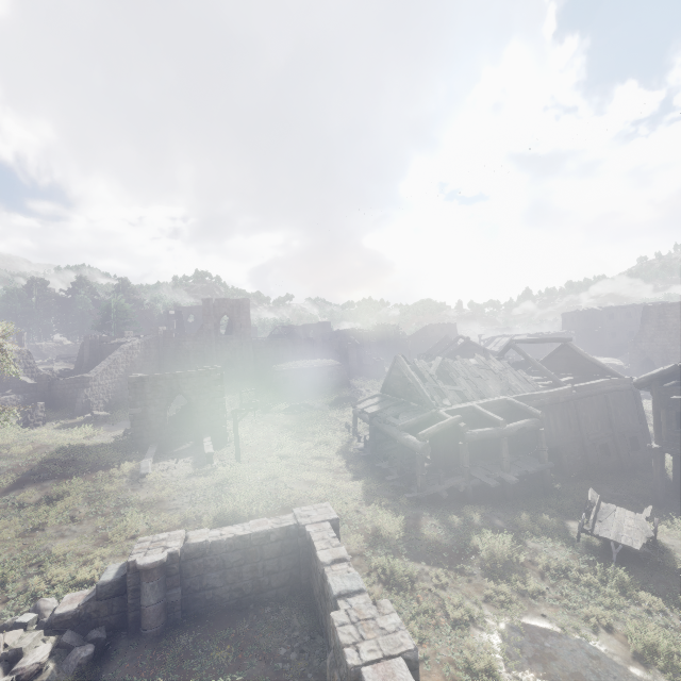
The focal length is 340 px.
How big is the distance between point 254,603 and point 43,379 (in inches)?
1382

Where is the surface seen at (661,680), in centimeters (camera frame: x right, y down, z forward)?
(769, 815, 816)

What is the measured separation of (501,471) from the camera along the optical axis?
17.3 meters

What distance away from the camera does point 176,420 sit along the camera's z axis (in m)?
28.5

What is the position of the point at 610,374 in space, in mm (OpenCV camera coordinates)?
(18394, 2286, 23219)

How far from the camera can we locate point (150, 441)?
22.9m

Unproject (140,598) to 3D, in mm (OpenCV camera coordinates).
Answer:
(-5338, 6903, 9109)

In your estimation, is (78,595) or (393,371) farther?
(393,371)

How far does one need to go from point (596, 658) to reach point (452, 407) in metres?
11.8

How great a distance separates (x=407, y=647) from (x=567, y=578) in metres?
8.85

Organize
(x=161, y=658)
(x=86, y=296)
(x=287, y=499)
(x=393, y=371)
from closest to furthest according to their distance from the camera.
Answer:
(x=161, y=658), (x=287, y=499), (x=393, y=371), (x=86, y=296)

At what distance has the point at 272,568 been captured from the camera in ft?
34.5

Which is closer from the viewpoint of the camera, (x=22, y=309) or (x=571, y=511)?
(x=571, y=511)

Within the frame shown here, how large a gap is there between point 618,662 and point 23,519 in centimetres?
2126

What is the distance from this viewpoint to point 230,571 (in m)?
10.2

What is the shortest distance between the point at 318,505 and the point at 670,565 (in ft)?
40.6

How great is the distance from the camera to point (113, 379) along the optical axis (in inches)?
1374

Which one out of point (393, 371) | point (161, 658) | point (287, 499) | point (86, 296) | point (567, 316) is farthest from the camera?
point (86, 296)

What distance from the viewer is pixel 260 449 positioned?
79.0 ft

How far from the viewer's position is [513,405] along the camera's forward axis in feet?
63.9

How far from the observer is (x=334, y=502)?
1509 centimetres

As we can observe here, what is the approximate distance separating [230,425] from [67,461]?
12.3 meters

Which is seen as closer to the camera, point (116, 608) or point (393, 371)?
point (116, 608)
